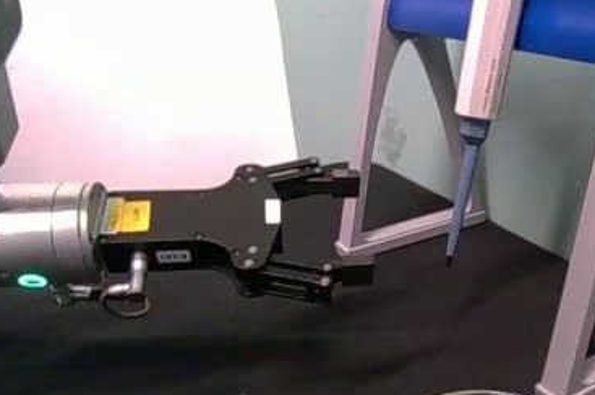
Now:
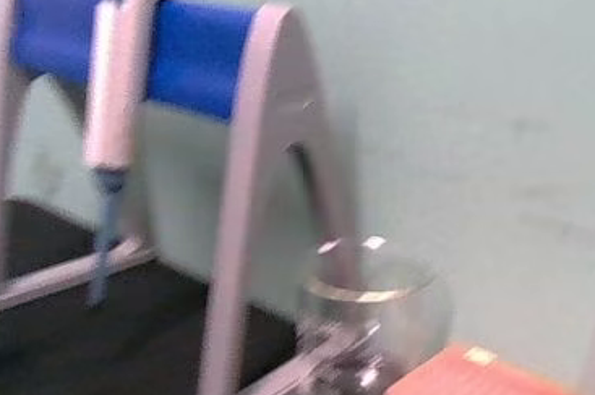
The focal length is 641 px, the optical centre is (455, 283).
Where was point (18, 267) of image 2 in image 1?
[370, 222]
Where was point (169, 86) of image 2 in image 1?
[540, 33]
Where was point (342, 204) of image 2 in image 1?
out of view
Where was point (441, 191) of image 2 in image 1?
out of view
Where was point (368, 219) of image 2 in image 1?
out of view
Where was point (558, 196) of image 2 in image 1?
out of view
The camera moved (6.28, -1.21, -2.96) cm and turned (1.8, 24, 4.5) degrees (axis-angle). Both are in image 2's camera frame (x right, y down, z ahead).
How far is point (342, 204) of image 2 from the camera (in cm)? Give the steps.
Same point in image 1: out of view, so can't triangulate
Depth by eye: about 46.8 cm
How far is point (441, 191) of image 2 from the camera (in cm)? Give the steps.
Same point in image 1: out of view, so can't triangulate
Depth by eye: about 45.6 cm
